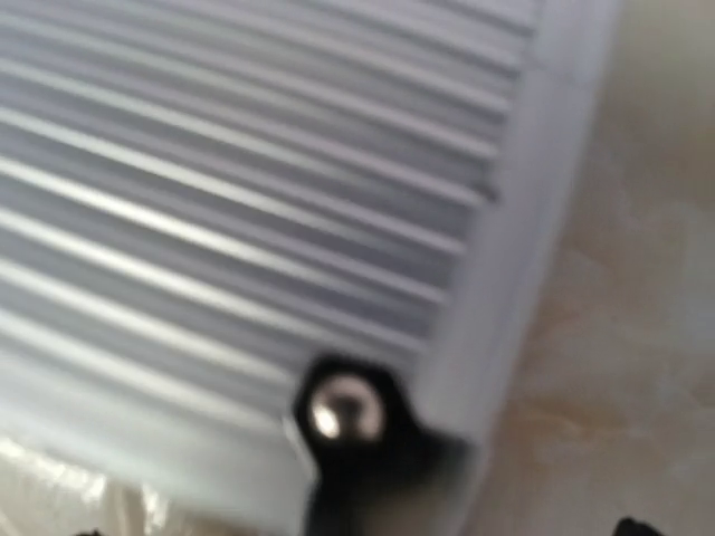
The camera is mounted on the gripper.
(1) Judging from the image, how far is the point at (172,471) from the point at (620,422)?
(a) 8.6 inches (b) 18.7 inches (c) 4.0 inches (d) 1.8 inches
Solution: (c) 4.0 inches
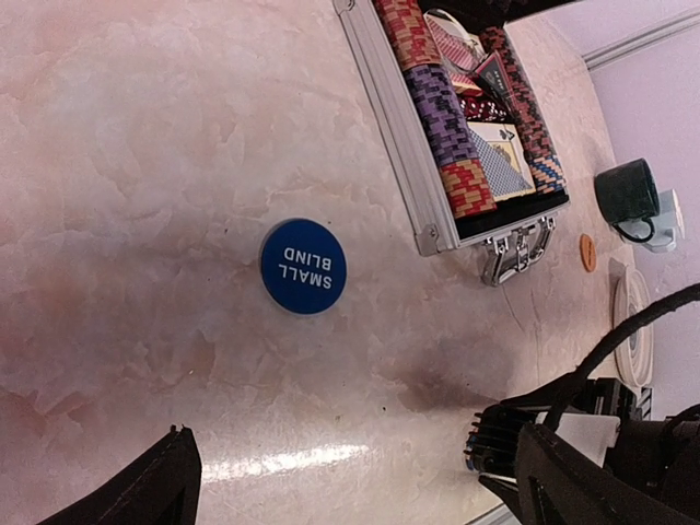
(2) Judging from the image, how far is the dark mug @ (627,191) from the small orange disc @ (587,252)?
(a) 3.7 inches (b) 5.2 inches
Solution: (b) 5.2 inches
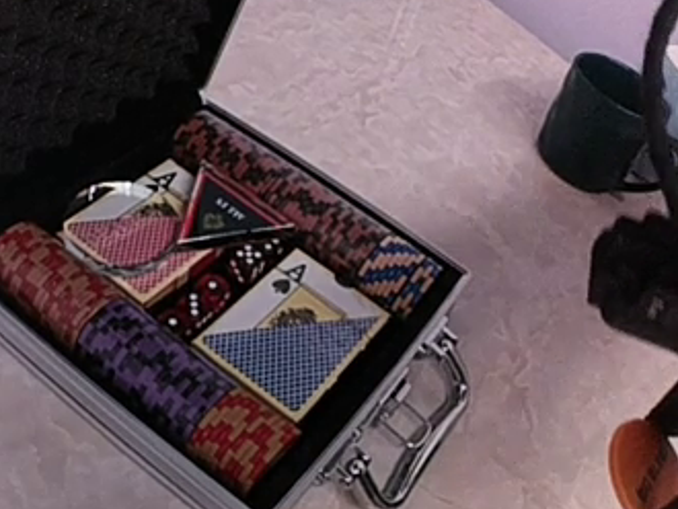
(3) Judging from the image, how far is the open case @ (99,46) from the point at (356,54)?
(a) 43.0 inches (b) 23.4 inches (c) 12.7 inches
Solution: (c) 12.7 inches
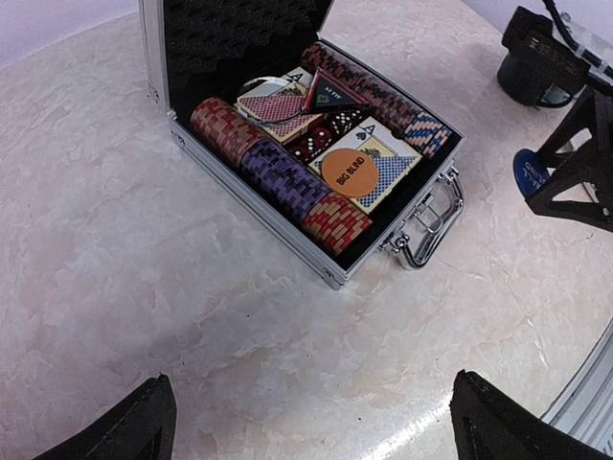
(4) Judging from the image, how far is the blue round button @ (526,172) from the blue deck @ (395,168)?
(a) 4.5 inches (b) 7.1 inches (c) 2.8 inches
Solution: (a) 4.5 inches
